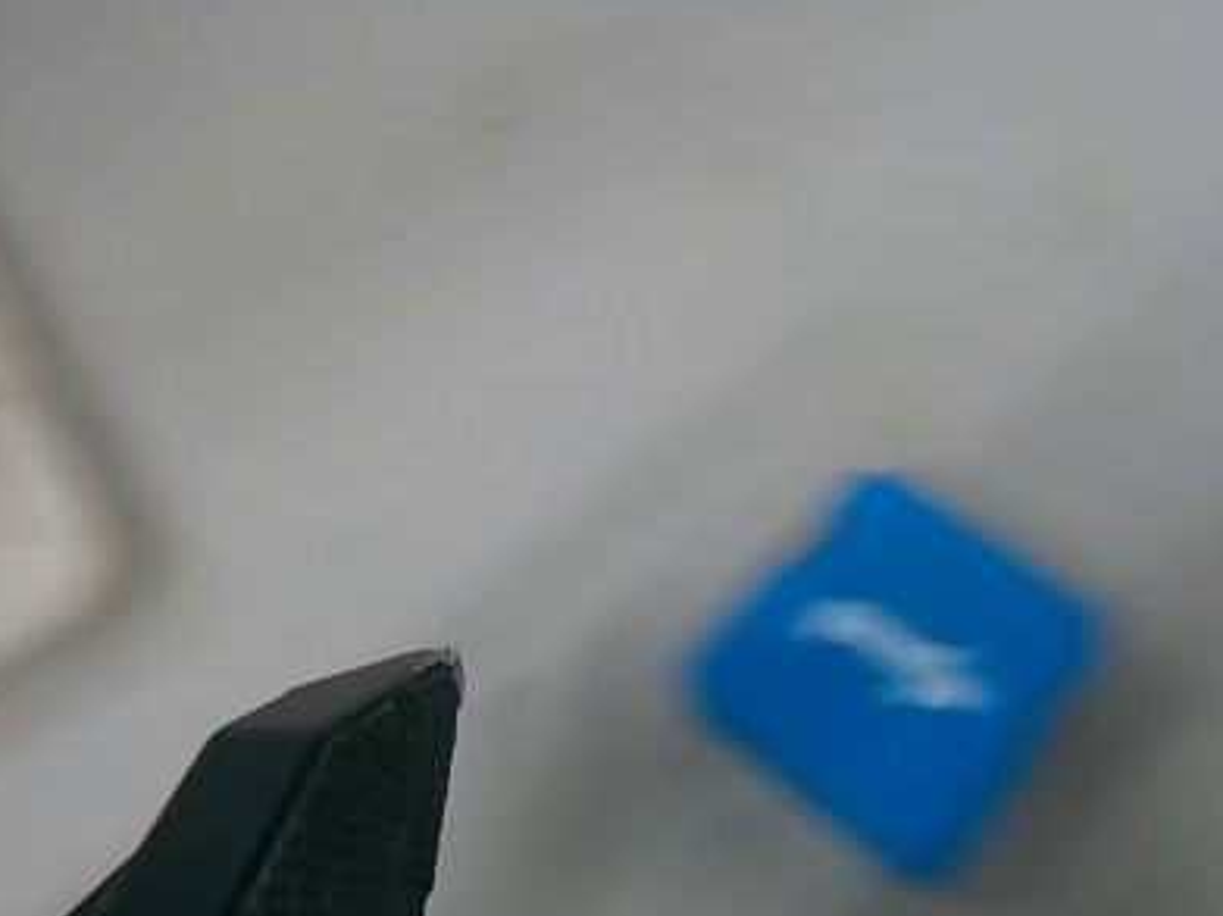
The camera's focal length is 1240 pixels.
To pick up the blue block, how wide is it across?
3.0 centimeters
